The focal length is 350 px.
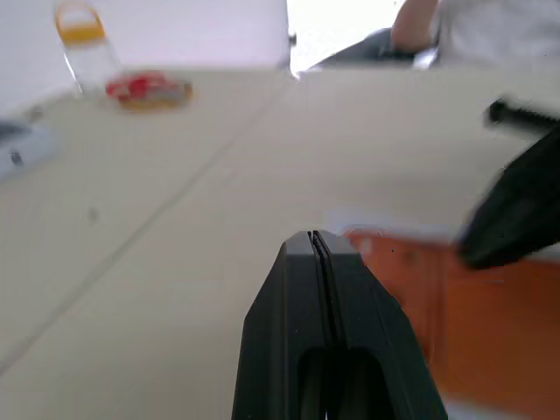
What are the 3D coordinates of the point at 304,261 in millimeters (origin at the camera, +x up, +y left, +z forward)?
(-11, -5, 77)

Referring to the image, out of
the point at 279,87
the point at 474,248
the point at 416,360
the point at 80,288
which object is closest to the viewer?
the point at 416,360

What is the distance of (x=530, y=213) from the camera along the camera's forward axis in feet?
0.406

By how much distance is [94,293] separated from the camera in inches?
7.78

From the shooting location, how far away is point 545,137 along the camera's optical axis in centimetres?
13.8

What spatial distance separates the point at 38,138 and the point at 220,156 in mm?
216

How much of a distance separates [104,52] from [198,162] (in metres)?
0.357

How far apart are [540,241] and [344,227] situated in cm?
11.1

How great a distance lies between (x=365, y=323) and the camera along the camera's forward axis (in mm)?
62

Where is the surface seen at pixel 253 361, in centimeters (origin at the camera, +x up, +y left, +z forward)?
(-2.6, 0.5, 6.0)

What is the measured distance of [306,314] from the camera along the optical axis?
63 mm

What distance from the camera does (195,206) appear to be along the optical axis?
0.258m

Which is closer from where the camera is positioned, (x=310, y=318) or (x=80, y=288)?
(x=310, y=318)

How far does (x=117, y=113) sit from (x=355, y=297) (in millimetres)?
461

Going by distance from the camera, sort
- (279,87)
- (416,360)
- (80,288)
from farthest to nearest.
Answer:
(279,87)
(80,288)
(416,360)

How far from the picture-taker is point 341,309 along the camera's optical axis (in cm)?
6.4

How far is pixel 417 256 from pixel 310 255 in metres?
0.117

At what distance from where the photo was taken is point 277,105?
411 millimetres

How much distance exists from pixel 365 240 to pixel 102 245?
0.172 meters

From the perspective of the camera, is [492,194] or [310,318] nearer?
[310,318]

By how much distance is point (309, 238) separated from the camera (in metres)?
0.091

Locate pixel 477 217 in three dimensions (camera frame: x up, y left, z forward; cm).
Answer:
(-0.2, -7.8, 13.6)

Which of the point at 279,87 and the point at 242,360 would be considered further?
the point at 279,87
